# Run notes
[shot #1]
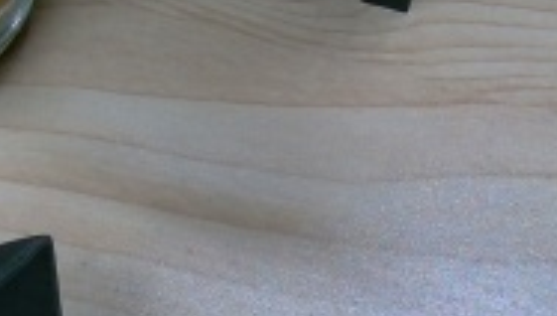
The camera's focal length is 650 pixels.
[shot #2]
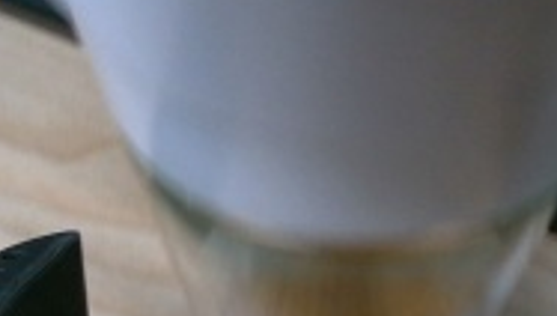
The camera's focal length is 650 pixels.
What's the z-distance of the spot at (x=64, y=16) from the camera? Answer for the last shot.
Maybe 16.9 centimetres.

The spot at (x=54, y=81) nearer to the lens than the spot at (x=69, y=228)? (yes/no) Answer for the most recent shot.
No.

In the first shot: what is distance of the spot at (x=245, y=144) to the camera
The camera is 9.6 centimetres from the spot at (x=245, y=144).

